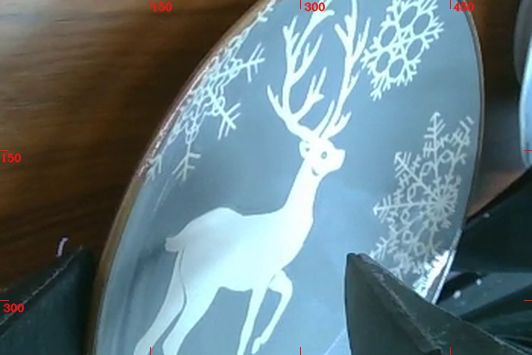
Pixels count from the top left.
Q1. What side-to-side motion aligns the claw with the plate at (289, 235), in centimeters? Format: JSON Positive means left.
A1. {"left_cm": -2.1}

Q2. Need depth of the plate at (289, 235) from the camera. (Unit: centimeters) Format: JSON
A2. {"result_cm": 21.2}

